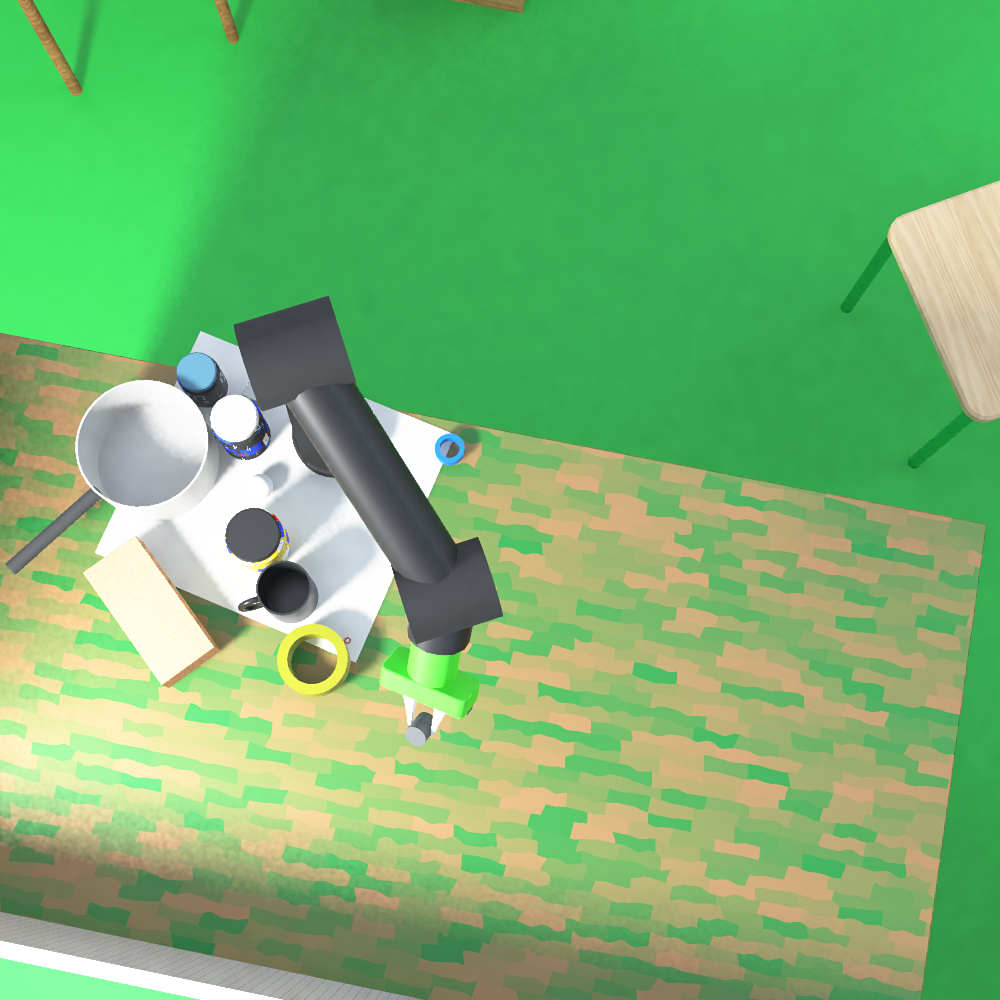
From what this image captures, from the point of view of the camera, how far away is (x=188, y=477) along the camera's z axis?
2456 mm

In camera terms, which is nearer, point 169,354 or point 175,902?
point 175,902

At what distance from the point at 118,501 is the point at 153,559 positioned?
0.402ft

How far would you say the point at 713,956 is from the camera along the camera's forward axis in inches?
91.26

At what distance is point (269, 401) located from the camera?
5.649 feet

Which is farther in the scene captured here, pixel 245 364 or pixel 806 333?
pixel 806 333

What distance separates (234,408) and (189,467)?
6.46 inches

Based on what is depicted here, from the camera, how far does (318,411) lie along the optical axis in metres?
1.74

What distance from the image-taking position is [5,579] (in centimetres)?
242.8

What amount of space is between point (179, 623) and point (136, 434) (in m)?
0.33

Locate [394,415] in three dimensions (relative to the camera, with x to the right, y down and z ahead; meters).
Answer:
(-0.168, -0.134, 2.482)

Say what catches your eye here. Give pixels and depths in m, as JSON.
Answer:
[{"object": "box", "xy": [151, 612], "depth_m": 2.359}]

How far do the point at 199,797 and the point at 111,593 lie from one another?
1.104 feet

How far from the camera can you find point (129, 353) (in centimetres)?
346.4

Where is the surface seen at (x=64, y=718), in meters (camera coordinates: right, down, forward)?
(-0.666, 0.334, 2.385)

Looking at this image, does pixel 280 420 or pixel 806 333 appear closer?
pixel 280 420

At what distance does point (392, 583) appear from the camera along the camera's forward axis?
2429 mm

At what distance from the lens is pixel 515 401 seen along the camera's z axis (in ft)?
11.30
